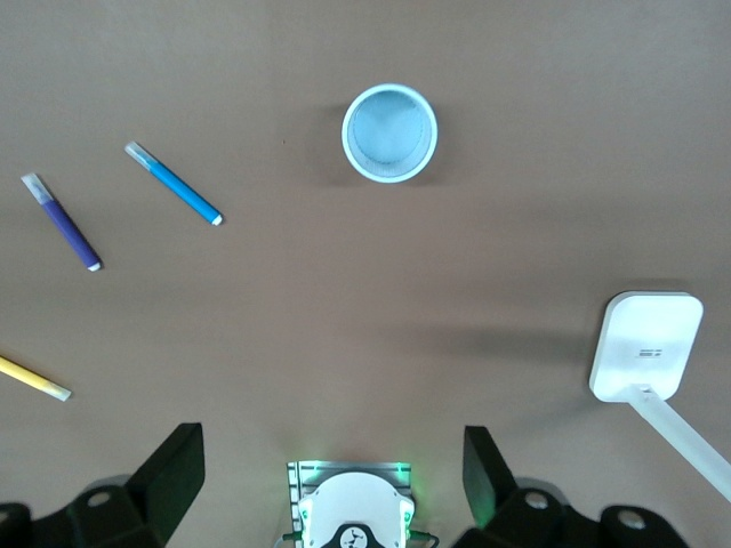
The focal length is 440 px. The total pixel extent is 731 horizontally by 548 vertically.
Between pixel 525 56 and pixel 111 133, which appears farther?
pixel 111 133

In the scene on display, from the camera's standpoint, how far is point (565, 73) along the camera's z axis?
0.481 meters

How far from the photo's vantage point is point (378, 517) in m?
0.641

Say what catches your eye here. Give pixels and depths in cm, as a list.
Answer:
- blue marker [174, 184]: 52.5 cm
- purple pen [61, 223]: 54.3 cm
- blue cup [390, 133]: 50.4 cm

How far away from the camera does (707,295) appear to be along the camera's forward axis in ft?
1.895

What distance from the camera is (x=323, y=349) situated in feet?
2.025

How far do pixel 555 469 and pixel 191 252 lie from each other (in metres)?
0.636

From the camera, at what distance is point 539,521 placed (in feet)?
0.319

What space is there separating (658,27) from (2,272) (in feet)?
2.754

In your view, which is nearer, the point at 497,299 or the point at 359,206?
the point at 359,206

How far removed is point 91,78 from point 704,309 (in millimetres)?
810

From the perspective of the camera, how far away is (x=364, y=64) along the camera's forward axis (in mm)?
480

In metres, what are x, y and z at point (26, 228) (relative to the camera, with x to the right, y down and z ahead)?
(-0.434, -0.060, 0.556)

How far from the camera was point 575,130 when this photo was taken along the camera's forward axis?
50.3cm

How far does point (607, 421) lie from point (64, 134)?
0.824 metres

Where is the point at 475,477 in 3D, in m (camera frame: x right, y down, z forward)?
(0.032, 0.060, 0.131)

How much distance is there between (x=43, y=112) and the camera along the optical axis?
1.651ft

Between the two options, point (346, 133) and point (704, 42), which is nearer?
point (346, 133)
